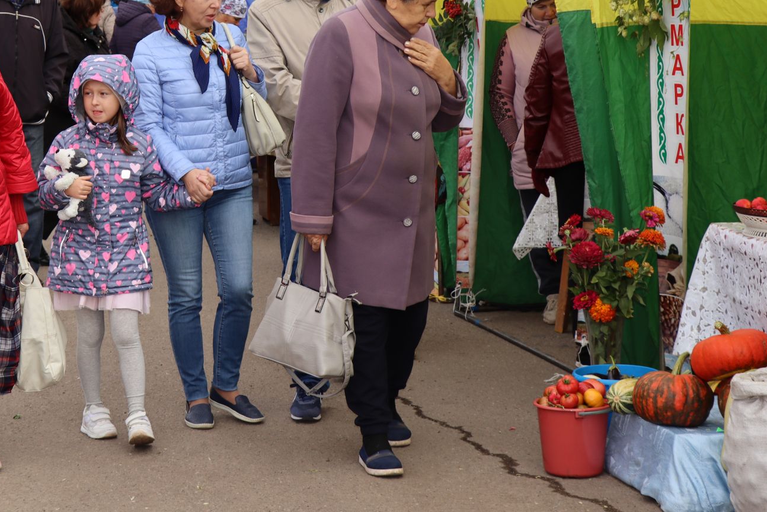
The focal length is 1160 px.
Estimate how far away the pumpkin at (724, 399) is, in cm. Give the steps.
Edge pixels: (730, 377), (723, 418)
True size: about 14.8 cm
Size in pixels = sqrt((730 - 723)^2 + (418 - 377)^2) = 42 px
Distance from the camera = focal length * true size / size in pixels = 1160 * 14.8 / 42 = 408.8 cm
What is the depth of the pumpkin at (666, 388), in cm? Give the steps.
Edge pixels: (642, 417), (704, 381)
True size: about 25.7 cm
Size in pixels = sqrt((704 - 642)^2 + (417 - 381)^2) = 72 px
Distance from the camera = focal length * true size / size in pixels = 1160 * 25.7 / 72 = 414.1 cm
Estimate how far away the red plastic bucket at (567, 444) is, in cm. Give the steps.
Edge pixels: (574, 408), (574, 477)
True size: about 26.0 cm
Size in pixels = 477 - 408 = 69 px
Distance from the camera = focal length * true size / size in pixels = 1160 * 26.0 / 69 = 437.1 cm
